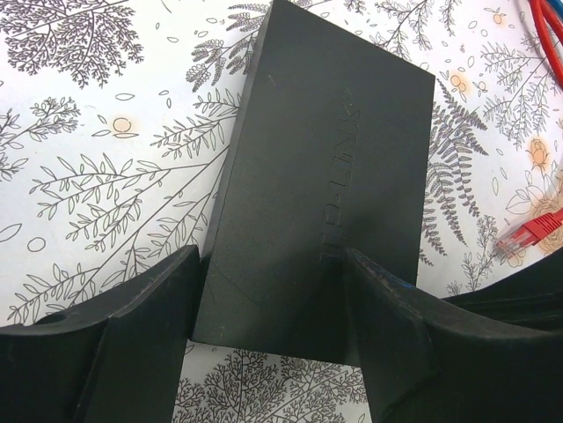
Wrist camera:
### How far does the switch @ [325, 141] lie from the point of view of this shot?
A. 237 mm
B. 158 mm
B.

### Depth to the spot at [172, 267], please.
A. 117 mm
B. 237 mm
A.

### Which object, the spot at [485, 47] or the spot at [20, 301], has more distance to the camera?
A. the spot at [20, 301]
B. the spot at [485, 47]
B.

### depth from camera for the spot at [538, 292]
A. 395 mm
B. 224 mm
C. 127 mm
C.

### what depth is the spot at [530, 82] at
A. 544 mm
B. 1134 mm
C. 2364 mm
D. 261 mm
D.

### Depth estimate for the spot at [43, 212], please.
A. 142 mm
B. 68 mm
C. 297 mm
A.

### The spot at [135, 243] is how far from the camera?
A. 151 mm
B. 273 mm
A.

